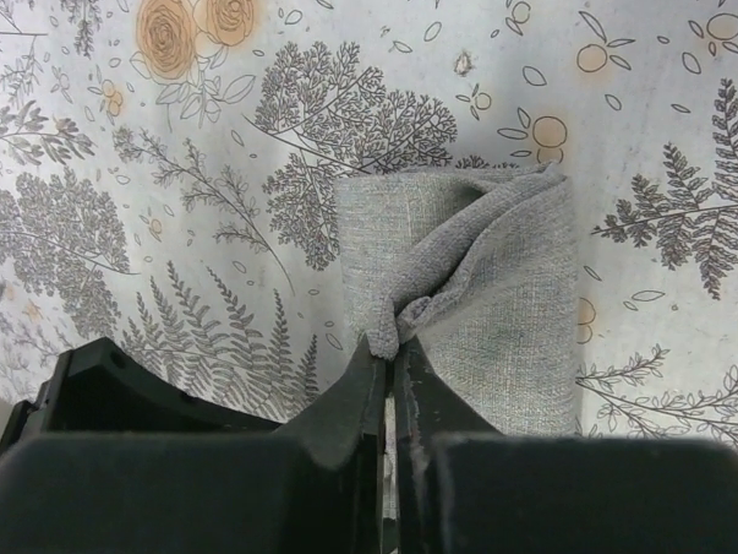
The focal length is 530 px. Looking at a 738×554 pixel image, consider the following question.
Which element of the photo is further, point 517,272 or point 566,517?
point 517,272

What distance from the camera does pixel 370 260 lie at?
19.0cm

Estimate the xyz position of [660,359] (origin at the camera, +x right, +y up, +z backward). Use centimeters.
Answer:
(9.4, -2.7, -16.5)

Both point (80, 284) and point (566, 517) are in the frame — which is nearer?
point (566, 517)

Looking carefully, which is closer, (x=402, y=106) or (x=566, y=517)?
(x=566, y=517)

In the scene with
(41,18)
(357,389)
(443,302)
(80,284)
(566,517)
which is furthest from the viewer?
(80,284)

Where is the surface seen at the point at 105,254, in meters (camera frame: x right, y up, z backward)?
(-0.150, 0.013, -0.309)

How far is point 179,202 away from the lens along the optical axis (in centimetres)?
26.5

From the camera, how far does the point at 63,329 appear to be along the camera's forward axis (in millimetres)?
356

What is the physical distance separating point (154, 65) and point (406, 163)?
5.43 inches

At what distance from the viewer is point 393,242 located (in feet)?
0.59

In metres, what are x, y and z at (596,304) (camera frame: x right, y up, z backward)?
(0.075, -0.009, -0.171)

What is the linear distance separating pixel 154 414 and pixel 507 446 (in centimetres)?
19.1

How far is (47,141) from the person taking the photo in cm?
31.1

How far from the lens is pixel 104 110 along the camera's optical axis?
10.89 inches

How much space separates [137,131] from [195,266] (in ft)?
0.24

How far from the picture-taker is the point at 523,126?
0.556 ft

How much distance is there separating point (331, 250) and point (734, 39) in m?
0.15

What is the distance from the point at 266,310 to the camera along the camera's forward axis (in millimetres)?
253

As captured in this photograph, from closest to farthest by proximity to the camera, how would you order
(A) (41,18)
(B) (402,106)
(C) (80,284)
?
(B) (402,106), (A) (41,18), (C) (80,284)

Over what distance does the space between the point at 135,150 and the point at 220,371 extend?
0.398 feet

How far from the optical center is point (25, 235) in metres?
0.35

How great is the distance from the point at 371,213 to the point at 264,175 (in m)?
0.07
